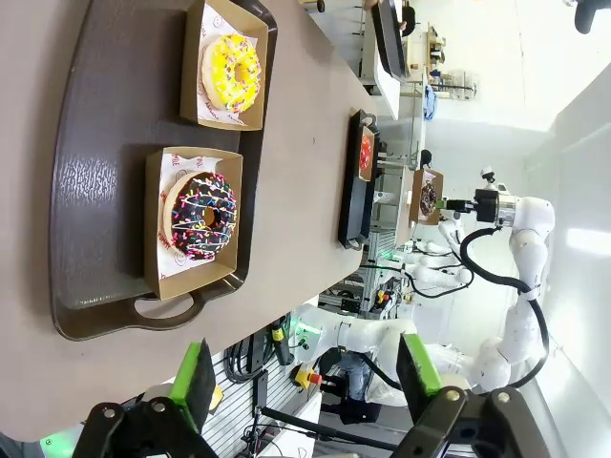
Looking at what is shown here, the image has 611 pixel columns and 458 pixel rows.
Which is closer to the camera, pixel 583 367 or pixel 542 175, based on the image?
pixel 583 367

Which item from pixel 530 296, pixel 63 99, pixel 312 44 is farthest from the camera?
pixel 530 296

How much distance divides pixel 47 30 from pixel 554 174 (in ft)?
15.353

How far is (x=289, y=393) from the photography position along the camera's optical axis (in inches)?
46.20

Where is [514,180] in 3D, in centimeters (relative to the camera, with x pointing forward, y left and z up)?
(406.8, -285.4, 71.6)

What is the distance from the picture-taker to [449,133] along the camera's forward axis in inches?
172.93

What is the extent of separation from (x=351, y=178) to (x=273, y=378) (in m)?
0.655

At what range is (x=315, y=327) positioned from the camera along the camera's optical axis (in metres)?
1.108

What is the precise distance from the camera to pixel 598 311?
203.0 centimetres

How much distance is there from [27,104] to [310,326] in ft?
3.400

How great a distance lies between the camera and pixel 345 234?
91.2 centimetres

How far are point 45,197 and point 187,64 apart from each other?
19.1 centimetres

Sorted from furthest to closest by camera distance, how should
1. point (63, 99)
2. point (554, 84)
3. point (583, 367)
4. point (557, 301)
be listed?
1. point (554, 84)
2. point (557, 301)
3. point (583, 367)
4. point (63, 99)

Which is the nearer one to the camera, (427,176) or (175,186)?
(175,186)

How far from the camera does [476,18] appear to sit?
3.966 metres

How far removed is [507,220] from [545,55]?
4.552 metres

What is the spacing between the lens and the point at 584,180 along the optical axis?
261.7 centimetres

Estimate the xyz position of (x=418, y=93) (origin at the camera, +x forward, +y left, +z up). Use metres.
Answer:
(3.861, -1.406, 1.717)

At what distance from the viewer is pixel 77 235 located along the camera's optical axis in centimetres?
24.7

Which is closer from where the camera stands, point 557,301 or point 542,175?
point 557,301

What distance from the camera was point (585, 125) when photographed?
8.501 ft

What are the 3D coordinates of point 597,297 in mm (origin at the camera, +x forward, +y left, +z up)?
(2096, -2445, -534)

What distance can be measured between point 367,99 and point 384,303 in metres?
2.188
